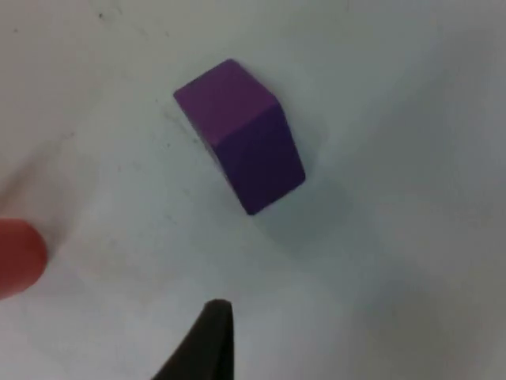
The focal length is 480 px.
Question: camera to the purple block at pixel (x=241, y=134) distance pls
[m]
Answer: It's 0.169m away.

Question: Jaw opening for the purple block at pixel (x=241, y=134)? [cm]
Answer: Probably around 3.0cm.

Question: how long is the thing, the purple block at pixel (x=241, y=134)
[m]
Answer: About 0.059m.

